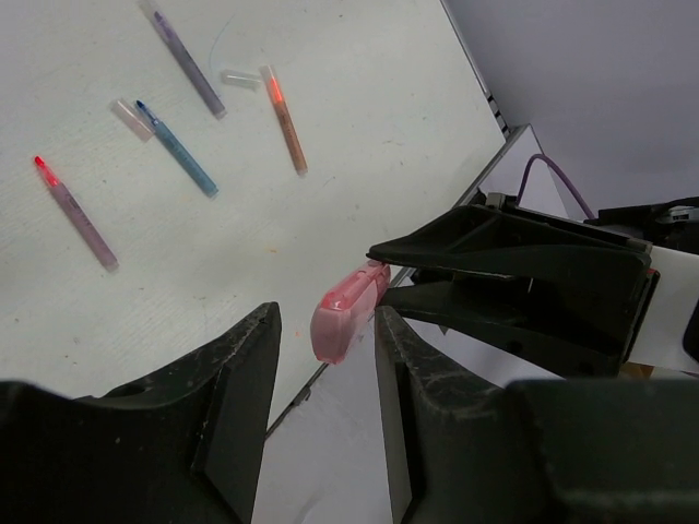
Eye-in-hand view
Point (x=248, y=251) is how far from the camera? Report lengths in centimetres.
45.2 centimetres

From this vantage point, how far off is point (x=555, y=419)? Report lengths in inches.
1.3 inches

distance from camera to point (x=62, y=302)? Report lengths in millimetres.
354 millimetres

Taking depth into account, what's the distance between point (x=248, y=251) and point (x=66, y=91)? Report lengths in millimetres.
211 millimetres

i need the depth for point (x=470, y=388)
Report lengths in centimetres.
7.7 centimetres

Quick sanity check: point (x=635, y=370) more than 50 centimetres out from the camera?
No

